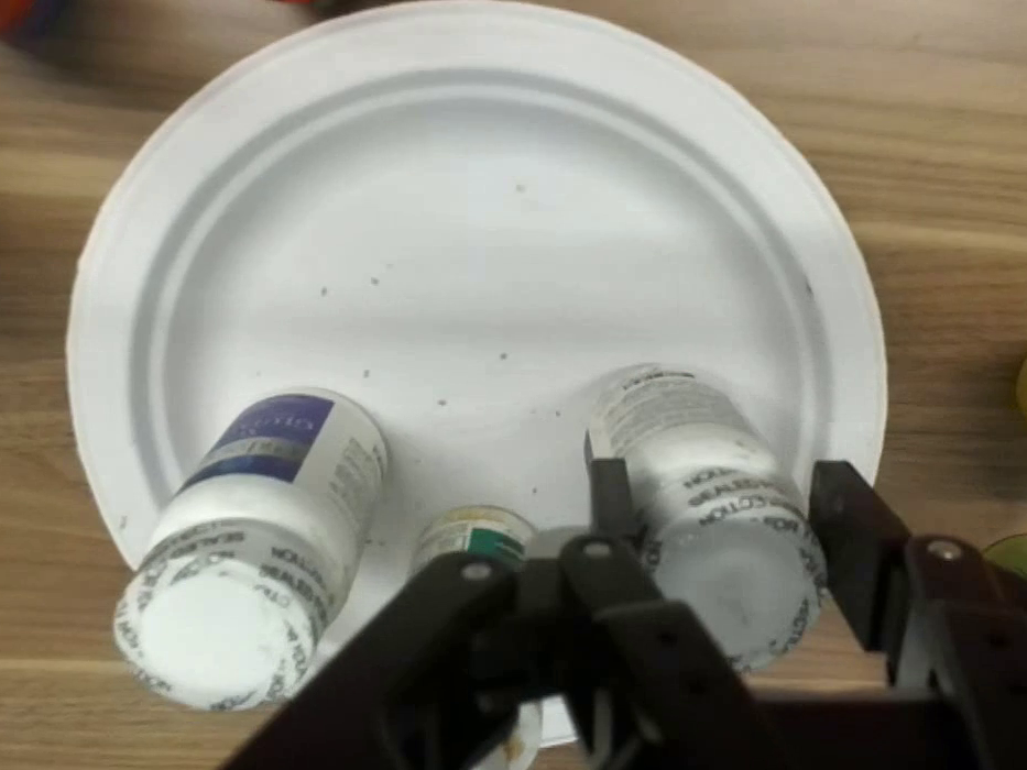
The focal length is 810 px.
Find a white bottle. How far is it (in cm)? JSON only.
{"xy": [243, 581], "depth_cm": 16.1}
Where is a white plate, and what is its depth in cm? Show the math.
Pixel: (463, 210)
Edges: (74, 419), (817, 179)
Apparent size = sqrt((817 - 74)^2 + (419 - 179)^2) = 781 px
Physical size: about 20.3 cm
Depth = focal length * physical size / apparent size = 810 * 20.3 / 781 = 21.1 cm
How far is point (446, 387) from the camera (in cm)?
23.6
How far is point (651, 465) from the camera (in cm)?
17.1
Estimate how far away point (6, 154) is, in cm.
20.9
